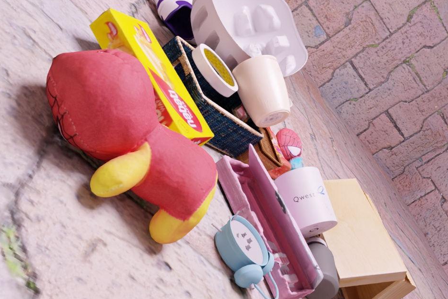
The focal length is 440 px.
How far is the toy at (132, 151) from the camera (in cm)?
45.5
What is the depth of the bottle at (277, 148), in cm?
92.5
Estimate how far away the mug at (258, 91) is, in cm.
76.9
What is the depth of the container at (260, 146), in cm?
82.2
